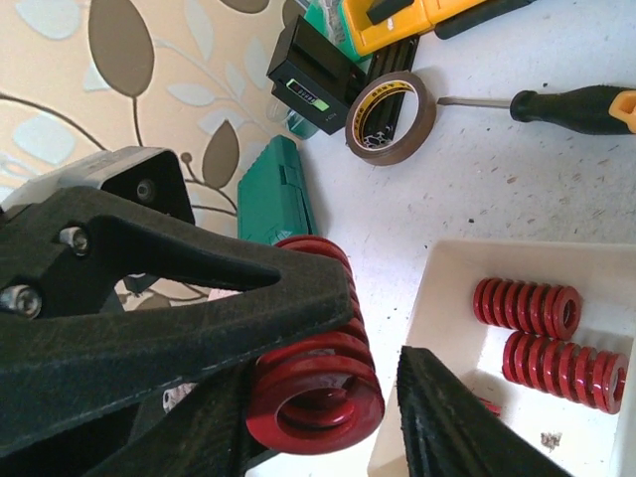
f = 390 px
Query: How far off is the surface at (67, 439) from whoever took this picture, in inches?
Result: 3.8 inches
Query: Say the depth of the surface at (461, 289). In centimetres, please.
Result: 24.1 centimetres
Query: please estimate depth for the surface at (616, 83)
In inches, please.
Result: 10.2 inches
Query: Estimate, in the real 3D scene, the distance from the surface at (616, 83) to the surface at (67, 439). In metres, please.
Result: 0.348 metres
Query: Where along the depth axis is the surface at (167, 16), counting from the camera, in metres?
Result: 0.546 metres
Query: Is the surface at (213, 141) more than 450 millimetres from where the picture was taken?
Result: yes
